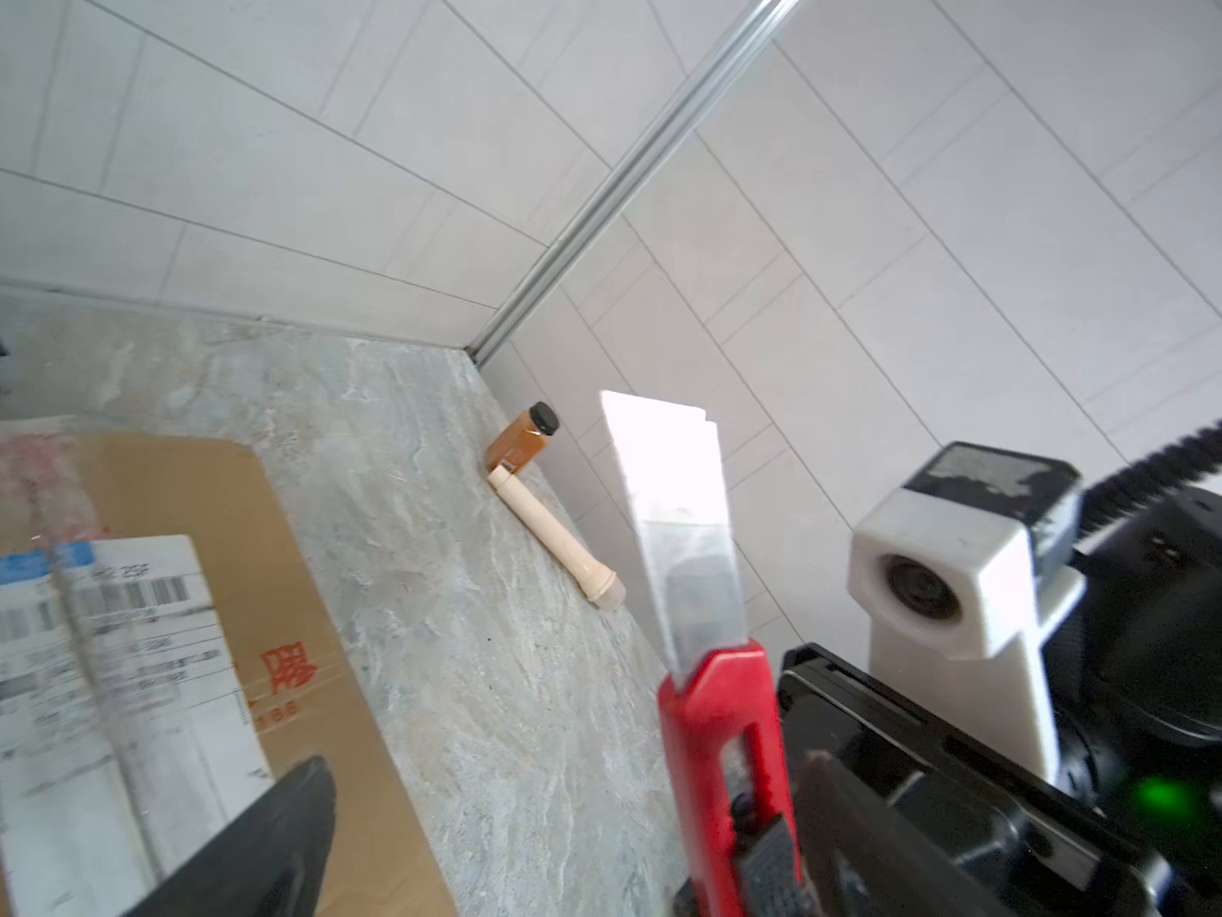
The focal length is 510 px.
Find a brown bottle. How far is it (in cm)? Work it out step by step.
Position in the image: (521, 441)
Edges: (495, 467), (552, 410)
Size in the image = √((552 - 495)² + (467 - 410)²) = 81 px
Physical size ≈ 10.3 cm
Depth = focal length · physical size / size in the image = 510 · 10.3 / 81 = 64.9 cm
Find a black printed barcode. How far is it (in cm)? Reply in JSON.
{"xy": [143, 594], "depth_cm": 21.5}
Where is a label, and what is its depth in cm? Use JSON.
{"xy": [124, 762], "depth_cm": 18.0}
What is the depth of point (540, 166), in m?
0.623
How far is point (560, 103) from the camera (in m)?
0.563
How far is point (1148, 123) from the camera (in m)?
0.490
